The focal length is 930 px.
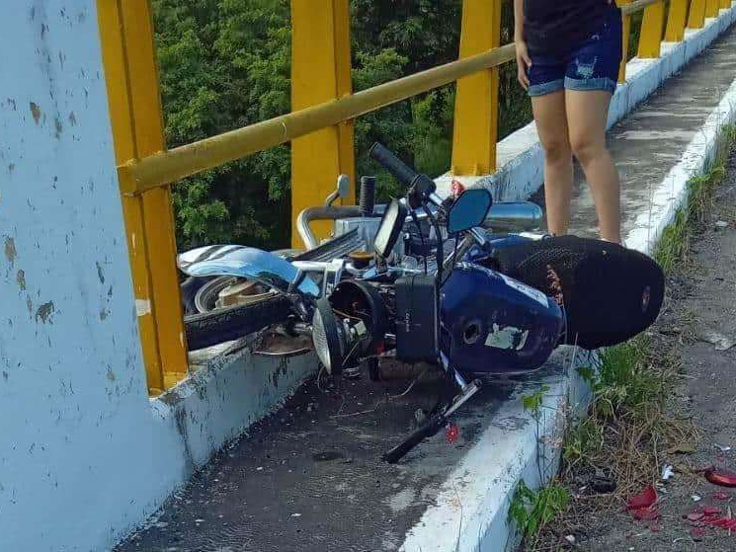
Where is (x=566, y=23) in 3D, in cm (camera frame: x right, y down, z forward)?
(72, -92, 339)

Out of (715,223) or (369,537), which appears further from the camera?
(715,223)

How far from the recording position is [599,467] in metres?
2.72

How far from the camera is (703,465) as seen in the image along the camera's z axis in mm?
2743

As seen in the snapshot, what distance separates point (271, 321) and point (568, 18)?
1698mm

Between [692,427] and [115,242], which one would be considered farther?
[692,427]

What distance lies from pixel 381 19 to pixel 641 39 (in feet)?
36.4

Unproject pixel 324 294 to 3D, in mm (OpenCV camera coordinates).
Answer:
(-116, 50, 2487)

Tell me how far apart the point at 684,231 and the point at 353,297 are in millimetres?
3003

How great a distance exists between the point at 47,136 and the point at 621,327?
72.9 inches

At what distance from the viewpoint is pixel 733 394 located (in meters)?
3.20

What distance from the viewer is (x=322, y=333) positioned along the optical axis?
7.47 ft

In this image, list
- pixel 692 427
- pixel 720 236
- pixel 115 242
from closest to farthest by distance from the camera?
1. pixel 115 242
2. pixel 692 427
3. pixel 720 236

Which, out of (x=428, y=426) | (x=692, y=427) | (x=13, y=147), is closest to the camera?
(x=13, y=147)

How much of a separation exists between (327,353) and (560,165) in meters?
1.85

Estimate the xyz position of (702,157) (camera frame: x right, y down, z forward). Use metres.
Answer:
(2.10, -0.74, 5.86)

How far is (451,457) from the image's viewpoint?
2448mm

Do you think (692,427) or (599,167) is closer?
(692,427)

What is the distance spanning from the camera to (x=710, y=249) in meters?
4.81

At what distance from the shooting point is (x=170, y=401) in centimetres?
227

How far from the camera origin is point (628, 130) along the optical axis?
7.31 meters

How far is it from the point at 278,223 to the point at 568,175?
13397mm

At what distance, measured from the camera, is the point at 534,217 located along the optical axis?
3.05 meters
